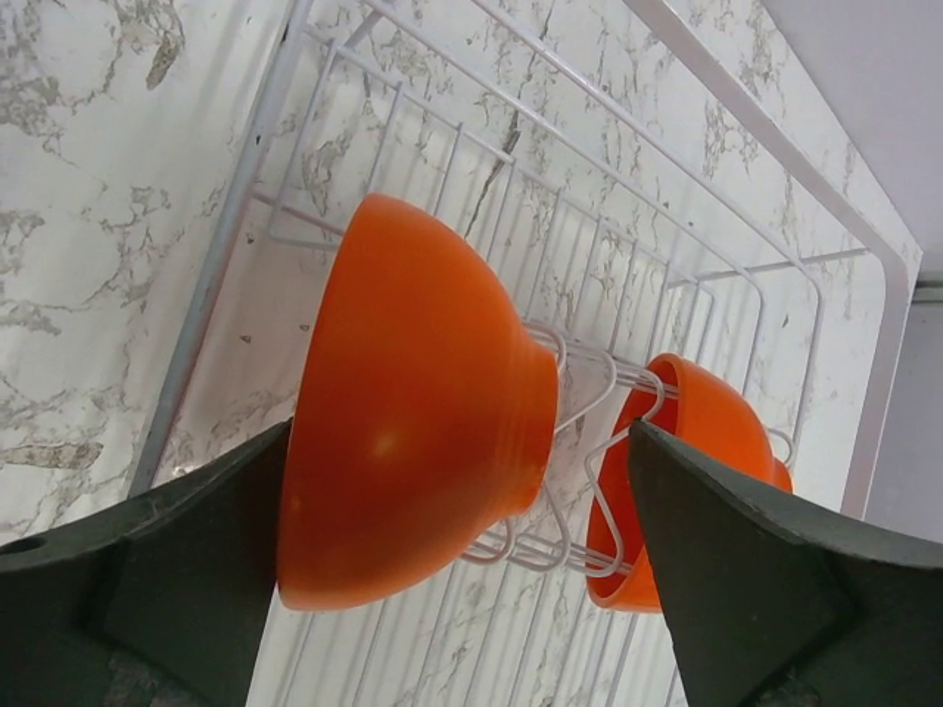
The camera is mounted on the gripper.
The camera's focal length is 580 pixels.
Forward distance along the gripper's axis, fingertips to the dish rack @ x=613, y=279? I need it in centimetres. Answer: ~16.5 centimetres
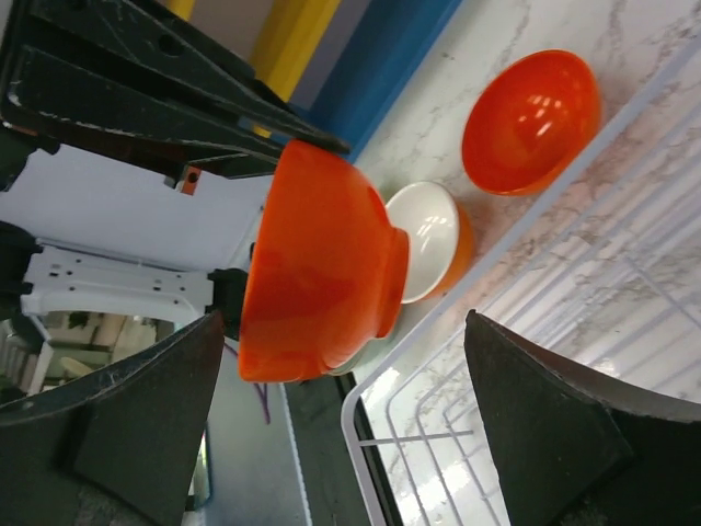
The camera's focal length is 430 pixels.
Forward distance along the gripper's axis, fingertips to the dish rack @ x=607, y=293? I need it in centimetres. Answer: ~9.8 centimetres
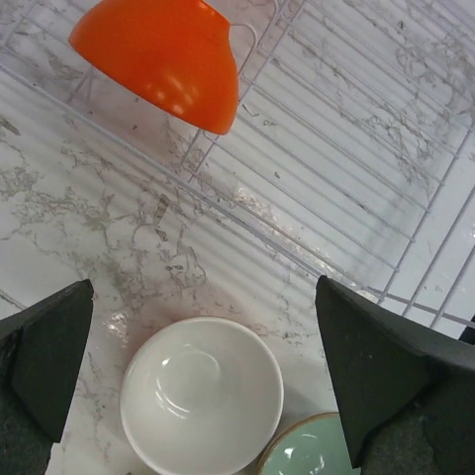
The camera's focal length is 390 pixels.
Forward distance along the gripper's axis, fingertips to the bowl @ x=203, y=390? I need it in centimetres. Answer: ~2.5 centimetres
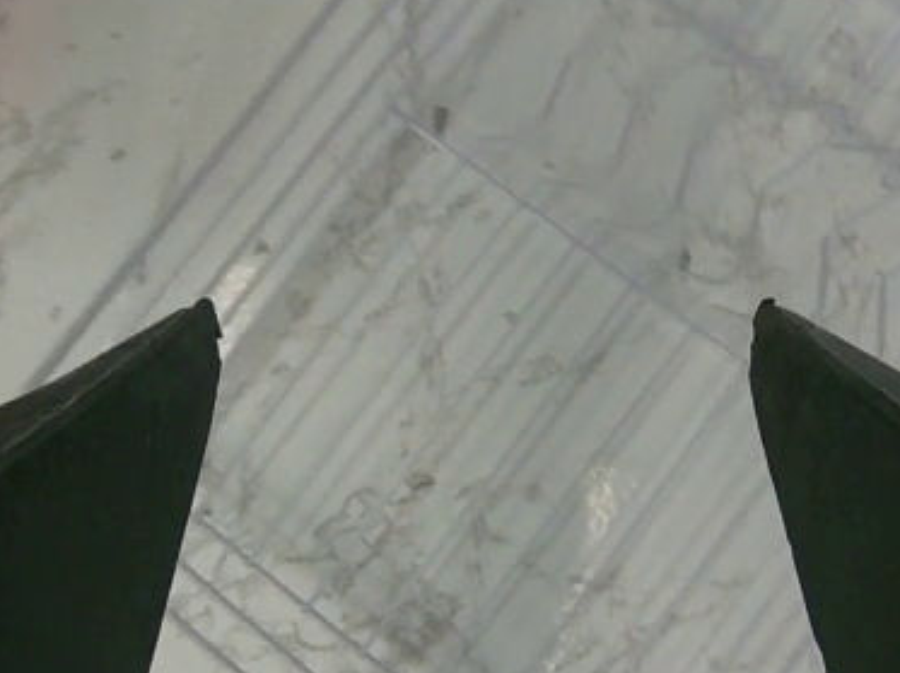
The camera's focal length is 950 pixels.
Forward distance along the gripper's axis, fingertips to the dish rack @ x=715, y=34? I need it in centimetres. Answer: ~25.9 centimetres
